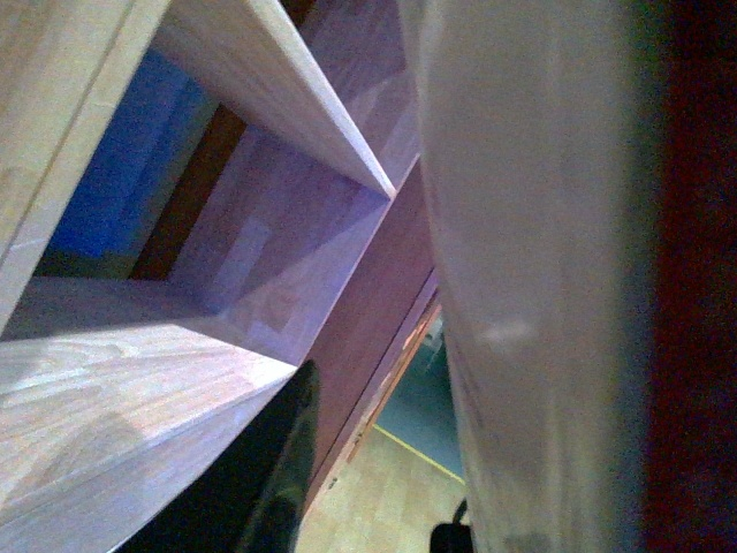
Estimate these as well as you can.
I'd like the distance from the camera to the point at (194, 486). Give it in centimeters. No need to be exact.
I'd estimate 6 cm.

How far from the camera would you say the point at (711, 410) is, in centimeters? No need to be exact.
Depth: 10 cm.

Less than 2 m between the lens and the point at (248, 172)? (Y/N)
Y.

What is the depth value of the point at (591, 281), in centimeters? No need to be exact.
About 12 cm from the camera.

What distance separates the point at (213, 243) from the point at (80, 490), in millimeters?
They're about 527 mm apart.

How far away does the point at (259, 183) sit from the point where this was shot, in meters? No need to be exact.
The point at (259, 183) sits about 0.79 m away.

